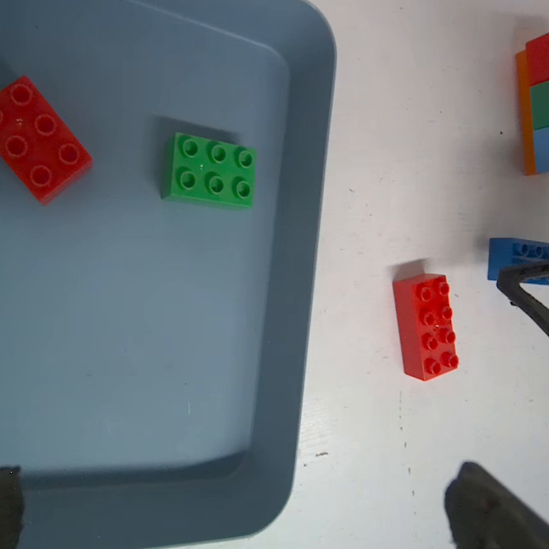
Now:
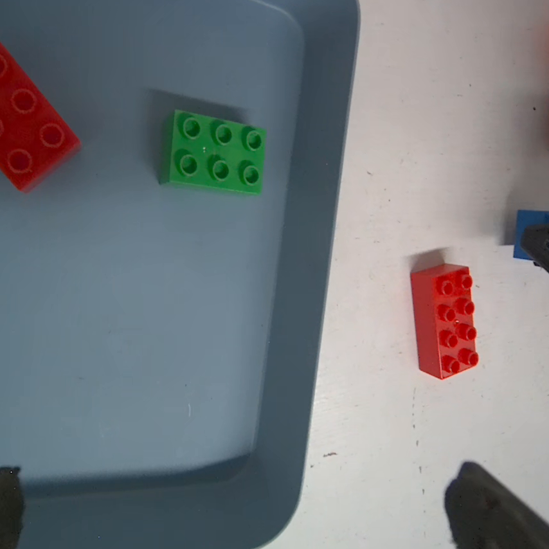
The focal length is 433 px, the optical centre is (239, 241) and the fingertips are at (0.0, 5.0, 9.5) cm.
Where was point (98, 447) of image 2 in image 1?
[103, 442]
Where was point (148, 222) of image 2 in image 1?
[151, 232]
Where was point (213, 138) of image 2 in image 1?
[209, 157]
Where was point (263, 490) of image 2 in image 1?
[258, 486]
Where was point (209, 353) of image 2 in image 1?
[206, 355]
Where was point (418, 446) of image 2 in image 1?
[407, 448]
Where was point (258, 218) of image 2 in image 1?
[250, 231]
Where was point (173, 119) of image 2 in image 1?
[174, 141]
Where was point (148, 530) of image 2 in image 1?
[150, 519]
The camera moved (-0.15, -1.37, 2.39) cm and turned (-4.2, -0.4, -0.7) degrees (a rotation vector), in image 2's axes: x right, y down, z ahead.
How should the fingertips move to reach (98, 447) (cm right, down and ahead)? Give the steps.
In image 1: (103, 442)
Lens distortion: small
Corrected for the turn = (103, 442) rotated by (4.2, 0.4, 0.7) degrees = (108, 403)
Shift in y = 403 − 447 = -44 px
Pixels from centre = 403 − 241 = 162 px
Depth = (focal length × move down − pixels from centre × move ahead) / shift = (433 × (-1.37) − 162 × 2.39) / (-44) = (-593.21 − 387.18) / (-44) = -980.39 / (-44) = 22.3 cm
Right of the camera ≈ -7.3 cm
Down from the camera ≈ 9.9 cm
Offset = (right, down, depth) − fingertips = (-7.3, 9.9, 22.3) − (0.0, 5.0, 9.5) = (-7.3, 4.9, 12.8) cm
Between the fingers? no
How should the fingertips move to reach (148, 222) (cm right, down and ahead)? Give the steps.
In image 1: (151, 232)
Lens distortion: small
Corrected for the turn = (151, 232) rotated by (4.2, 0.4, 0.7) degrees = (154, 199)
Shift in y = 199 − 222 = -23 px
Pixels from centre = 199 − 241 = -42 px
Depth = (focal length × move down − pixels from centre × move ahead) / shift = (433 × (-1.37) − (-42) × 2.39) / (-23) = (-593.21 − (-100.38)) / (-23) = -492.83 / (-23) = 21.4 cm
Right of the camera = (x − centre x) × depth / focal length = (148 − 239) × 21.4 / 433 = -4.5 cm
Down from the camera = (y − centre y) × depth / focal length = (222 − 241) × 21.4 / 433 = -0.9 cm
Offset = (right, down, depth) − fingertips = (-4.5, -0.9, 21.4) − (0.0, 5.0, 9.5) = (-4.5, -5.9, 11.9) cm
Between the fingers? no
